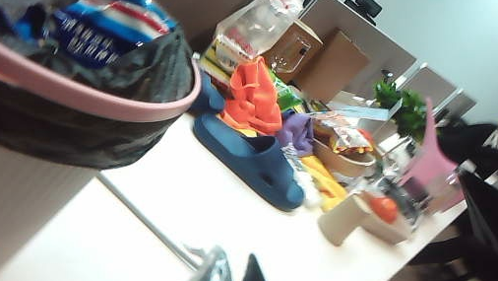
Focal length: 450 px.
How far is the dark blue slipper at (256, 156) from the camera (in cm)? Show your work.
True size ≈ 26.1 cm
Edge pixels: (209, 114), (303, 198)
Size in pixels = √((303 − 209)² + (198 − 114)²) = 126 px
Depth = focal length × true size / size in pixels = 450 × 26.1 / 126 = 93.2 cm
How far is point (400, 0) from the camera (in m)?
5.099
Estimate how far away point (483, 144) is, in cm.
194.1
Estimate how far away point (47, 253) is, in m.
0.482
